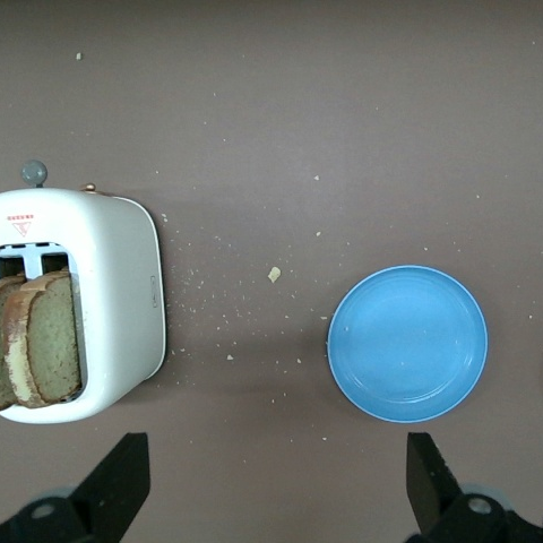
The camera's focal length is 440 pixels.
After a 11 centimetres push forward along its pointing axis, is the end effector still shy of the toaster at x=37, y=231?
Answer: yep
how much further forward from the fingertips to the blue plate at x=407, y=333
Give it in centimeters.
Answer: About 39.1 centimetres, forward only.
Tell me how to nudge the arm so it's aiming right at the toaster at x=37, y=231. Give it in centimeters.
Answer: Shift 23.3 centimetres left and 8.2 centimetres up.
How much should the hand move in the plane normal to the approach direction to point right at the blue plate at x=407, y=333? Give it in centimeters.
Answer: The gripper should go 13.8 centimetres right and 4.4 centimetres down.
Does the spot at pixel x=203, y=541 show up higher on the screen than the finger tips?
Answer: Nope.
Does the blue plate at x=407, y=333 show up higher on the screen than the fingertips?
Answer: Yep.
